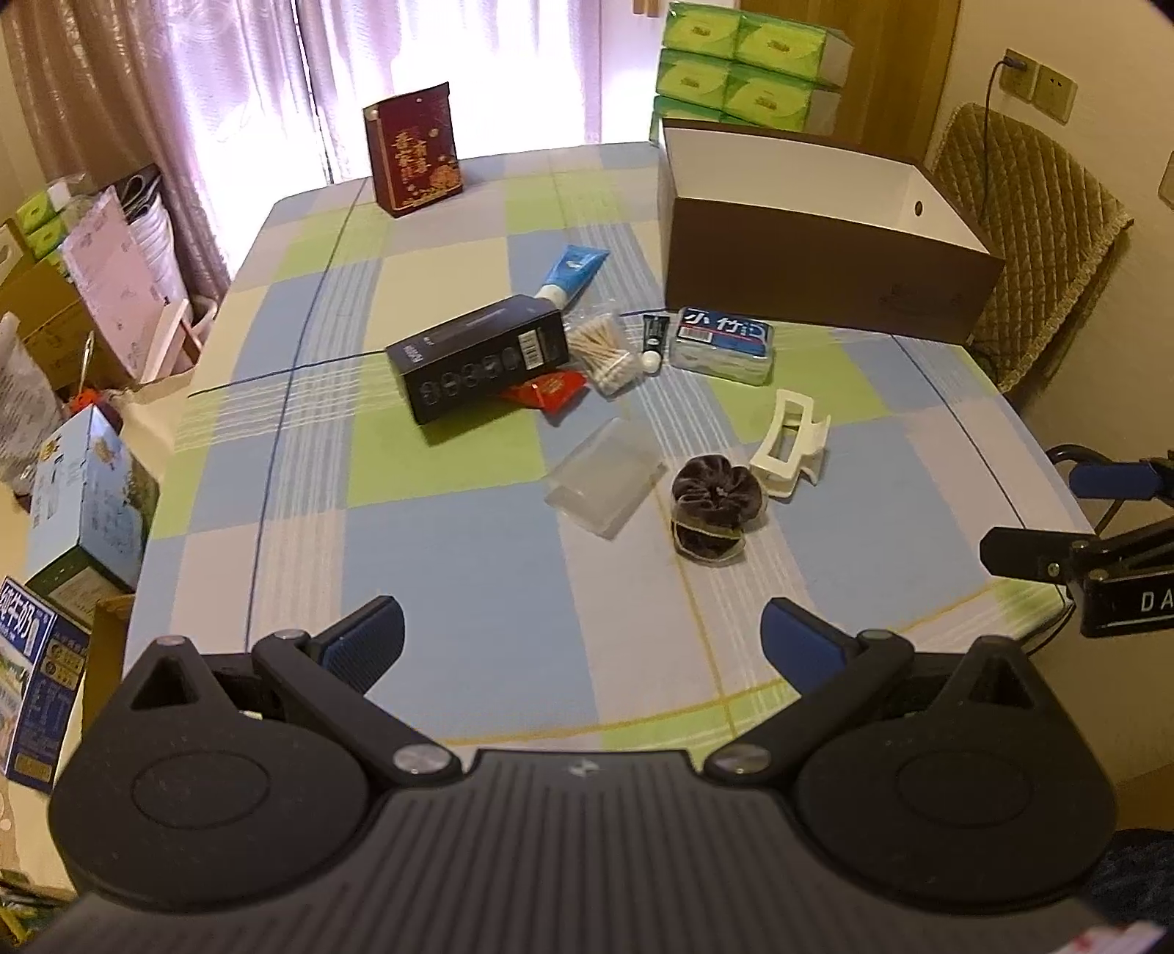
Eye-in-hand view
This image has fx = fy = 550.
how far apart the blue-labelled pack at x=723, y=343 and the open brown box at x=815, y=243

About 5 inches

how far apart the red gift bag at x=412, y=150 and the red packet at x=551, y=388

About 16 inches

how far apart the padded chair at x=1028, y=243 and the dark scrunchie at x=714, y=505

About 32 inches

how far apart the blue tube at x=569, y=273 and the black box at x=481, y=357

About 7 inches

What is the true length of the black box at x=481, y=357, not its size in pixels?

About 5 inches

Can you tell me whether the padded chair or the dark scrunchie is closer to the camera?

The dark scrunchie

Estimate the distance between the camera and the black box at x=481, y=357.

About 15 inches

